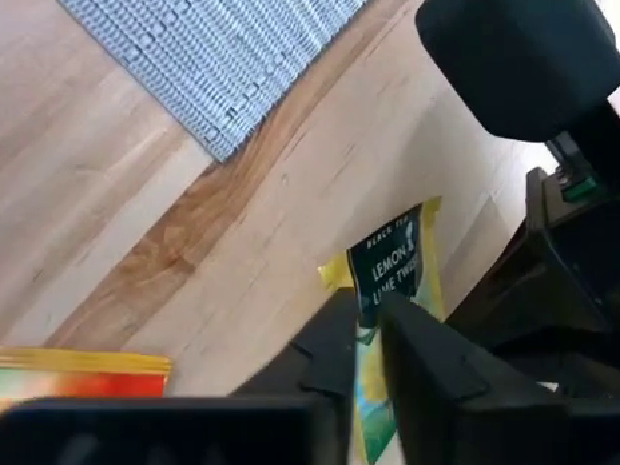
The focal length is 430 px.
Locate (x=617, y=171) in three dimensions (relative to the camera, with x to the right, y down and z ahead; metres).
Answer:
(0.073, -0.014, 0.098)

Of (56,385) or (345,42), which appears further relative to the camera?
(345,42)

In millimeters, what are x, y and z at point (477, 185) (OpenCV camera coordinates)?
(60, -17, 150)

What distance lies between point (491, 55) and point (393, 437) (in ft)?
0.407

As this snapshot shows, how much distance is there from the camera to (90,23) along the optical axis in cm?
8.4

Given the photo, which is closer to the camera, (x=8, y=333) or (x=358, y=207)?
(x=8, y=333)

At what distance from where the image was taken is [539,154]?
0.167 meters

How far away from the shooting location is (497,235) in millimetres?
160

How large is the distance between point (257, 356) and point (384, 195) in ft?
0.190

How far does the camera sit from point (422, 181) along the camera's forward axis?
13.5cm

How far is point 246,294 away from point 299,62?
59mm

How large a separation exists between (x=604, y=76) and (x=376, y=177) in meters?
0.064

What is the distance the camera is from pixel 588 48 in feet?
0.227

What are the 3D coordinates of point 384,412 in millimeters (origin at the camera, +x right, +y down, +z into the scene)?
(24, 57, 135)

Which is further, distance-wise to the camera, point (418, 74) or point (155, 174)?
point (418, 74)

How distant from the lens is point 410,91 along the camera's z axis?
0.419 feet

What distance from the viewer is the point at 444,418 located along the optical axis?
0.061 metres

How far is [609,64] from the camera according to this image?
7.0cm

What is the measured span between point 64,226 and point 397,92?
92mm

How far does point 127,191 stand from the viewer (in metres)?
0.092

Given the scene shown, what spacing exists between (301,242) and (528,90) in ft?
0.210
